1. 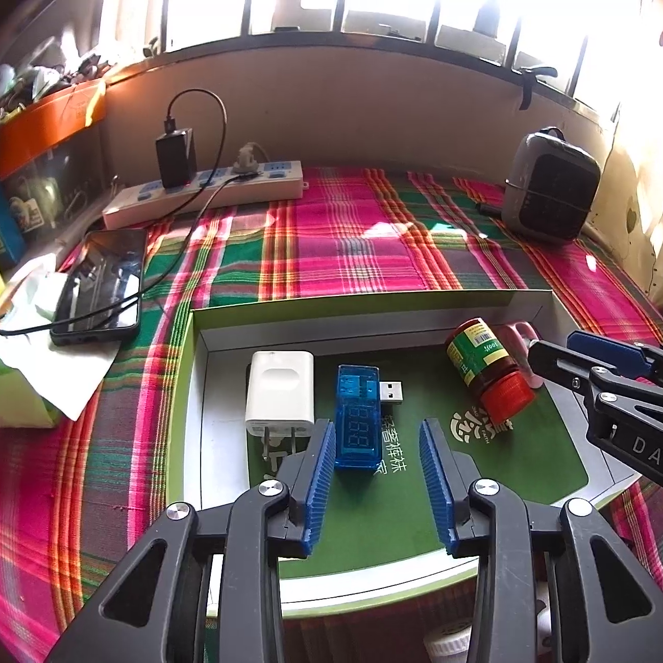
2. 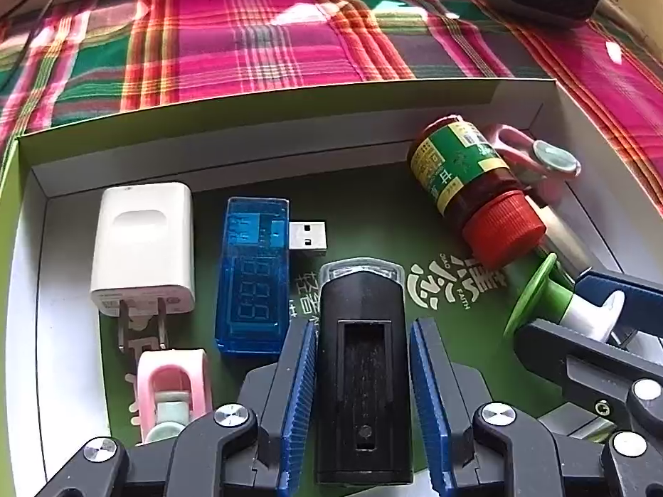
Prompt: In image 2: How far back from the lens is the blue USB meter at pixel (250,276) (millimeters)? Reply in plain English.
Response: About 129 millimetres.

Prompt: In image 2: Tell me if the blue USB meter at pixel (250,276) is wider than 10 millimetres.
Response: Yes.

